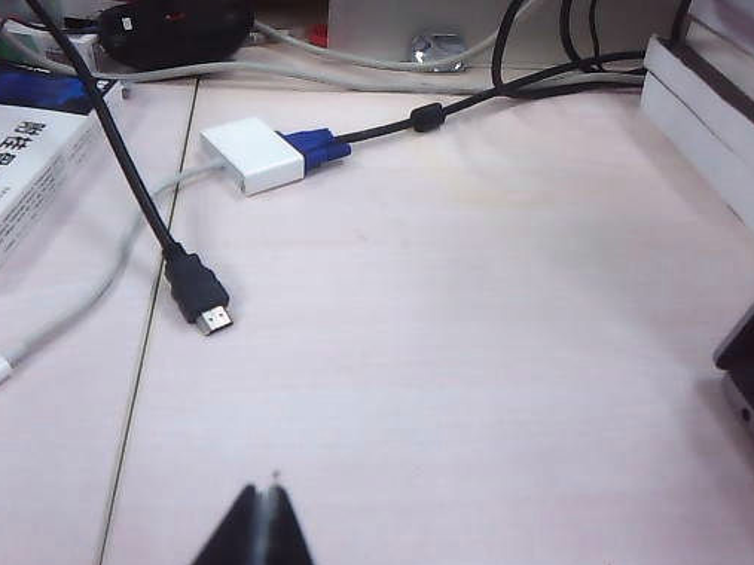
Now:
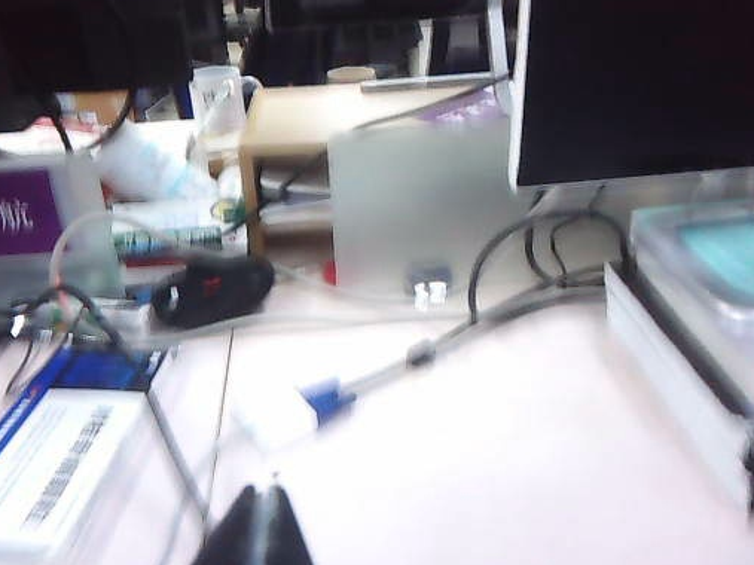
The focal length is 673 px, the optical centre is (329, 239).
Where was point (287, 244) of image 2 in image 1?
[270, 5]
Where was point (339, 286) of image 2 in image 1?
[331, 49]
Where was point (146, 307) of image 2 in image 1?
[91, 36]
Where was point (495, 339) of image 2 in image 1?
[514, 118]
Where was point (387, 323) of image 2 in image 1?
[385, 90]
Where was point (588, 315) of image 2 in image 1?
[619, 105]
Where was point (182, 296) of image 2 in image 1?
[136, 29]
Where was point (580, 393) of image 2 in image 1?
[613, 170]
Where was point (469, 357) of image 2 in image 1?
[482, 129]
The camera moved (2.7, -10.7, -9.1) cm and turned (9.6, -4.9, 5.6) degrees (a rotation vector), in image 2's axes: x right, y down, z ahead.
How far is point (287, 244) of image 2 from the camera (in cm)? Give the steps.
Same point in image 1: (270, 5)
Lens distortion: small
Corrected for the turn = (270, 5) rotated by (-9.6, 4.9, -5.6) degrees = (313, 130)
Shift in y = 130 - 244 = -114 px
Pixels from centre = 130 - 239 = -109 px
Depth = (focal length * move down - pixels from centre * move ahead) / shift = (673 * (-10.7) - (-109) * (-9.1)) / (-114) = (-7201.1 - 991.9) / (-114) = -8193 / (-114) = 71.9 cm
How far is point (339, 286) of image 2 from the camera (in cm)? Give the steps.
Same point in image 1: (331, 49)
Lens distortion: small
Corrected for the turn = (331, 49) rotated by (-9.6, 4.9, -5.6) degrees = (375, 164)
Shift in y = 164 - 286 = -122 px
Pixels from centre = 164 - 239 = -75 px
Depth = (focal length * move down - pixels from centre * move ahead) / shift = (673 * (-10.7) - (-75) * (-9.1)) / (-122) = (-7201.1 - 682.5) / (-122) = -7883.6 / (-122) = 64.6 cm
